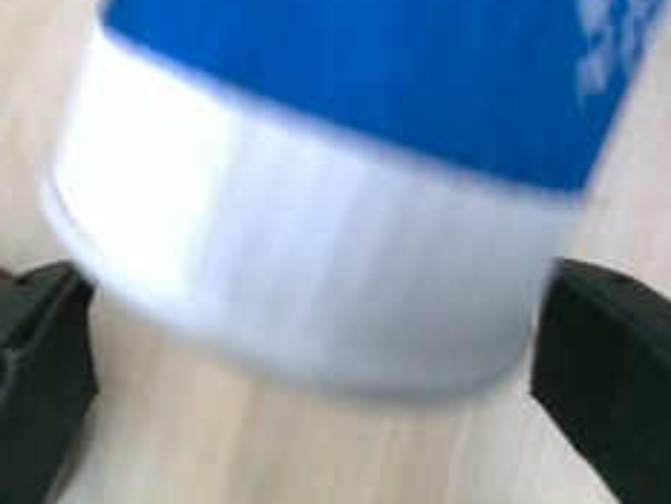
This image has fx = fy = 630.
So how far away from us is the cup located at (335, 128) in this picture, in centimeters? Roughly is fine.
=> about 6 centimeters
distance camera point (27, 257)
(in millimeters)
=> about 202 millimeters
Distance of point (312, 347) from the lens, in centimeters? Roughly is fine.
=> about 6 centimeters
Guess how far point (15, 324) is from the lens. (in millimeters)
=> about 75 millimeters
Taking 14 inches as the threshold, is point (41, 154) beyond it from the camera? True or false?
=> false
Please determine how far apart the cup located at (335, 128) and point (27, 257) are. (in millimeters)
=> about 179 millimeters
